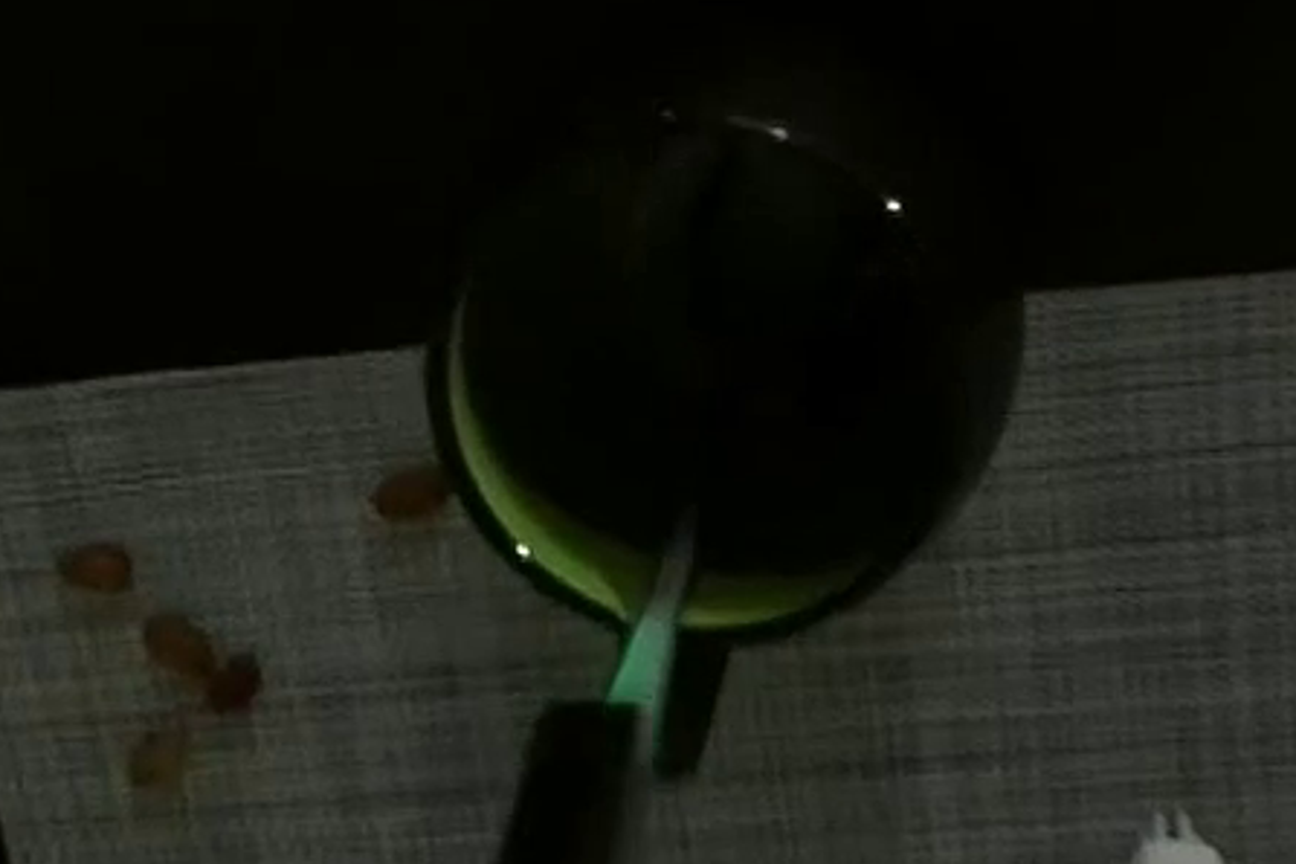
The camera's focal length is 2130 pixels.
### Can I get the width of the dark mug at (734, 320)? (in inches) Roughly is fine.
4

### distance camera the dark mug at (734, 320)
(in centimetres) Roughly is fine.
35

